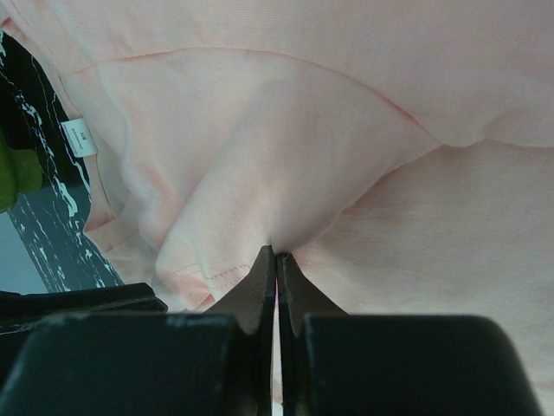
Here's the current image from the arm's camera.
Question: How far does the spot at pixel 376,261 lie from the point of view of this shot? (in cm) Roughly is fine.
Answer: ~14 cm

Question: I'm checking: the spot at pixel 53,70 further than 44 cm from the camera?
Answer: no

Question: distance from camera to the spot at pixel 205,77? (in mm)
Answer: ~152 mm

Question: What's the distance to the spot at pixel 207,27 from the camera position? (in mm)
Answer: ~139 mm

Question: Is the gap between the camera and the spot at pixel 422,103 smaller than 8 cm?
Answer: no

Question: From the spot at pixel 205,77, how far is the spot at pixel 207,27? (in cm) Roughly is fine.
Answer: ~2 cm

